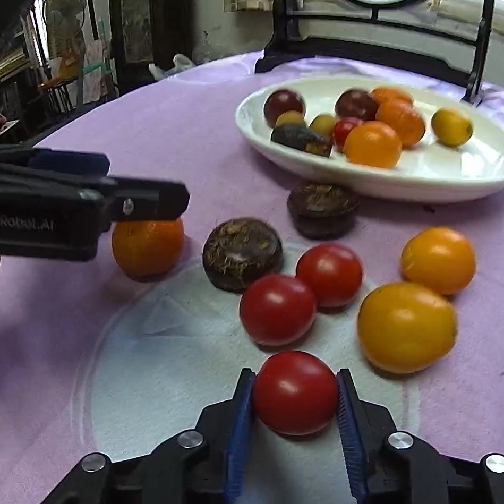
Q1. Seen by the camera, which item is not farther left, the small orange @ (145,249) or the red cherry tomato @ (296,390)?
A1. the red cherry tomato

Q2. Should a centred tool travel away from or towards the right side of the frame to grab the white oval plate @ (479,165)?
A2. towards

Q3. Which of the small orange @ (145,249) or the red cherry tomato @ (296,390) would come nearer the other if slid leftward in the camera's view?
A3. the red cherry tomato

